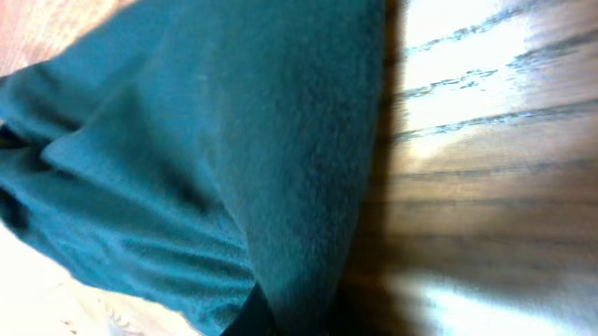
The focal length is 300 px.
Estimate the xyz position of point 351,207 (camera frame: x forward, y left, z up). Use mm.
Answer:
(79, -14, -11)

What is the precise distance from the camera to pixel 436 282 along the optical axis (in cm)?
8.3

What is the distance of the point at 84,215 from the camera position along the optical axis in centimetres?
16.8

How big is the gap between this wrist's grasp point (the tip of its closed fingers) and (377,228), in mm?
30

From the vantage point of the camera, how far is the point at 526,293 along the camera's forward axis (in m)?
0.069

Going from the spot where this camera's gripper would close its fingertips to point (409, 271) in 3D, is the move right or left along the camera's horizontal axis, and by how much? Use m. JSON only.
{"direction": "right", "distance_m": 0.033}

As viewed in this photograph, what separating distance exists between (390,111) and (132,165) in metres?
0.115

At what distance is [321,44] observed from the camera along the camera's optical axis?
0.070m

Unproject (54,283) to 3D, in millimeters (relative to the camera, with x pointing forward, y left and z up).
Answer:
(808, 651, -314)

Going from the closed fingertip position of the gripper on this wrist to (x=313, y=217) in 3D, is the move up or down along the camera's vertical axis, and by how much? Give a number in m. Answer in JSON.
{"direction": "up", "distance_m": 0.022}

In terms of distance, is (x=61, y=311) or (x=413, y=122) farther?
(x=61, y=311)

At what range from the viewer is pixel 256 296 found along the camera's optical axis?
0.070 meters

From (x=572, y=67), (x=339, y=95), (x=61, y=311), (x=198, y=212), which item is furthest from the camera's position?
(x=61, y=311)

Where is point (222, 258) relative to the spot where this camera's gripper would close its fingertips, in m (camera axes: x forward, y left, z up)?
(0.030, 0.030, -0.003)

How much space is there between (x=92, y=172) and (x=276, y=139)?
12.2 cm

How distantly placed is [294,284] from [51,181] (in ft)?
0.616

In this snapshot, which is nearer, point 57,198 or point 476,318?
point 476,318

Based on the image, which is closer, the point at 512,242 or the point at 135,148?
the point at 512,242

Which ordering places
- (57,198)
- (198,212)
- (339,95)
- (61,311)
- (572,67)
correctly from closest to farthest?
(572,67) < (339,95) < (198,212) < (57,198) < (61,311)

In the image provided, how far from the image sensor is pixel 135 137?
0.439 feet

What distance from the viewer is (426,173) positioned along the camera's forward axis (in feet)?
0.240

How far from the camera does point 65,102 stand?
182 mm

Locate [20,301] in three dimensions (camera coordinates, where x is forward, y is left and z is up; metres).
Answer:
(0.756, 0.693, -0.337)

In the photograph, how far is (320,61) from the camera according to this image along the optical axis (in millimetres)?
71

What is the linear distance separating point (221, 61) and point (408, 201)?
0.215 ft
